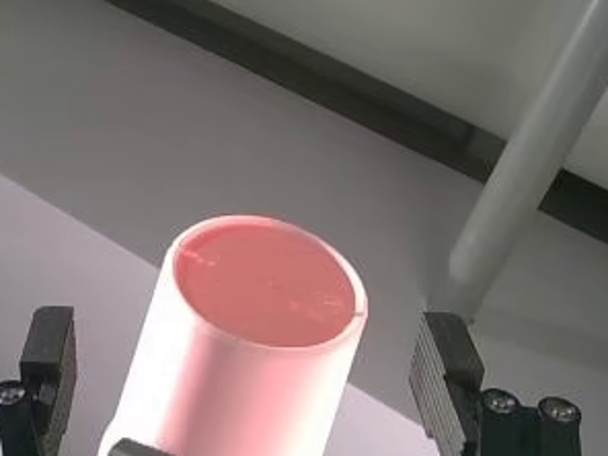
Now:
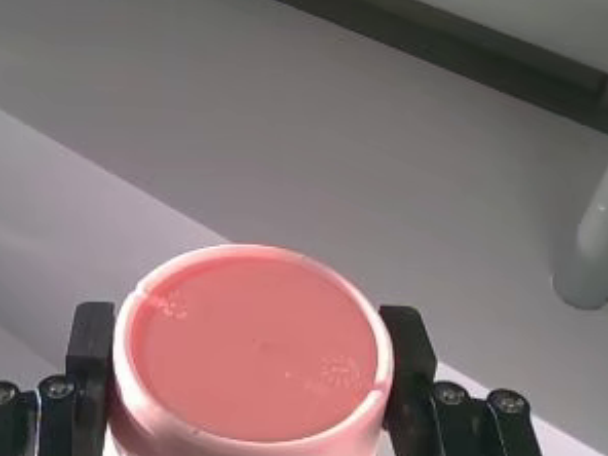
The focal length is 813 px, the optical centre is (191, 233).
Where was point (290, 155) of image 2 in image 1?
[192, 179]
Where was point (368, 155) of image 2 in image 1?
[264, 183]
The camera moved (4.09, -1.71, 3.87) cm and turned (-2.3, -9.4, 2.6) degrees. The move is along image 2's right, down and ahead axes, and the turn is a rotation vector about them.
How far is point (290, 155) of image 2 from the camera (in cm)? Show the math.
In image 1: (192, 179)
Lens distortion: small
Without the rotation = (192, 179) rotated by (2.3, 9.4, -2.6) degrees = (324, 142)
Shift in x = 324 − 290 = 34 px
Pixels from centre = 324 − 191 = 133 px
Depth = (focal length × move right − pixels from centre × move ahead) ÷ shift = (813 × 4.09 − 133 × 3.87) ÷ 34 = (3325.17 − 514.71) ÷ 34 = 2810.46 ÷ 34 = 82.7 cm
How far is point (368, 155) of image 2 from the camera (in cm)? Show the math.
In image 1: (264, 183)
Lens distortion: small
Without the rotation = (264, 183) rotated by (2.3, 9.4, -2.6) degrees = (399, 142)
Shift in x = 399 − 368 = 31 px
Pixels from centre = 399 − 191 = 208 px
Depth = (focal length × move right − pixels from centre × move ahead) ÷ shift = (813 × 4.09 − 208 × 3.87) ÷ 31 = (3325.17 − 804.96) ÷ 31 = 2520.21 ÷ 31 = 81.3 cm
